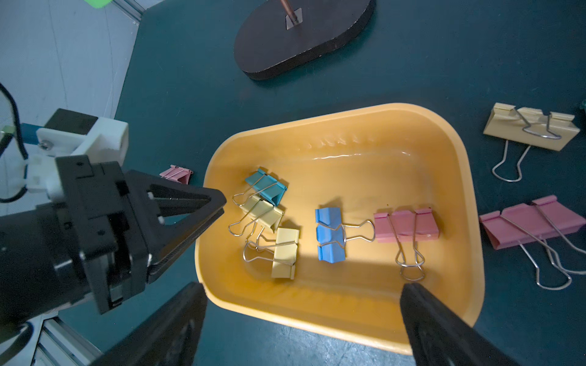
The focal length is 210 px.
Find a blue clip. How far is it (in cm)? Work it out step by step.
Pixel: (265, 184)
Opposite edges: (251, 175), (282, 197)
Size in the image = √((282 - 251)² + (197 - 175)²) = 38 px
Physical size ≈ 5.1 cm
Depth = focal length · physical size / size in the image = 210 · 5.1 / 38 = 28.2 cm
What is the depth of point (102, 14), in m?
0.499
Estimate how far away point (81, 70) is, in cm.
47.8
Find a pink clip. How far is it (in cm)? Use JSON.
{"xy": [180, 174], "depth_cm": 34.9}
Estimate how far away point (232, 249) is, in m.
0.256
